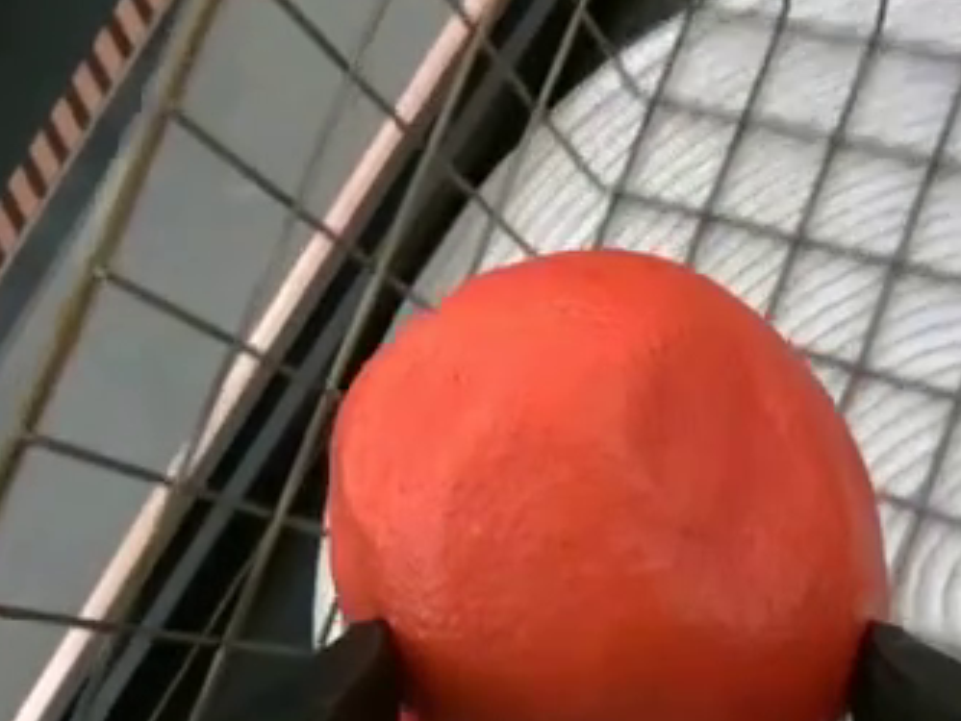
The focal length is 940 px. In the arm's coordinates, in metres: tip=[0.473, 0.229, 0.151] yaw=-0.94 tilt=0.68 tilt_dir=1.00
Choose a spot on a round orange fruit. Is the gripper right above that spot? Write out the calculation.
Round orange fruit: pixel (607, 540)
Where the gripper would land: (628, 664)
Offset right in the picture: about 0.003 m
Offset up in the picture: about 0.009 m
Picture right, in the arm's axes = (cos(yaw), sin(yaw)) = (cos(-0.94), sin(-0.94)) = (0.590, -0.808)
Picture up, in the arm's axes = (-sin(yaw), cos(yaw)) = (0.808, 0.590)
Move = offset right * picture right + offset up * picture up = 0.003 * (0.590, -0.808) + 0.009 * (0.808, 0.590) = (0.009, 0.003) m
New position = tip + move = (0.473, 0.229) + (0.009, 0.003) = (0.482, 0.232) m
Distance to move = sqrt(0.009^2 + 0.003^2) = 0.009 m
Lined up (within 0.02 m)? 0.009 < 0.02, so yes
